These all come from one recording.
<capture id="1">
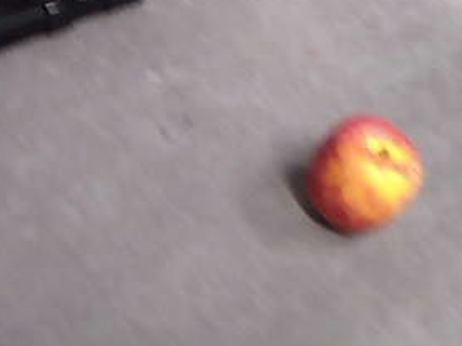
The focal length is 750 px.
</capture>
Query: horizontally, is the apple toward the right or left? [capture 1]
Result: right
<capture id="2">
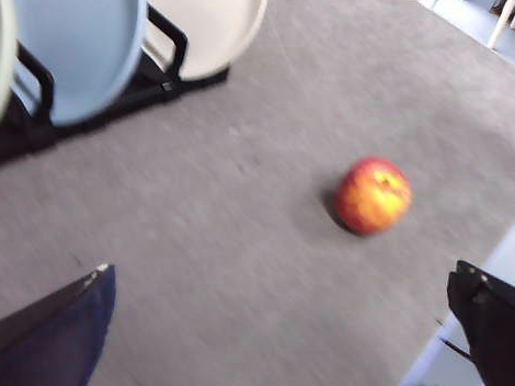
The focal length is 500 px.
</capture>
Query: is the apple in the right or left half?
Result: right
